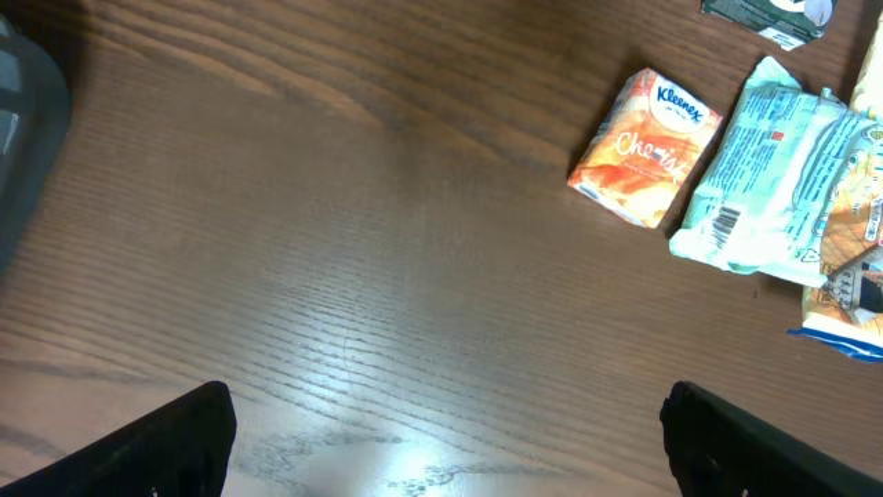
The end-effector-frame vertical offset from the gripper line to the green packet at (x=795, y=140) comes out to 20 millimetres up.
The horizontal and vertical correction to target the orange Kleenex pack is 116 millimetres to the right and 27 millimetres up.
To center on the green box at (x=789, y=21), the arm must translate right.
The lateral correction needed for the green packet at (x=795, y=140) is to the right.
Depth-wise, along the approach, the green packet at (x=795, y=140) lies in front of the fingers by 171 millimetres.
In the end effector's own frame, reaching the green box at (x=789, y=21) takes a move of 194 millimetres to the right, 78 millimetres up and 211 millimetres forward.
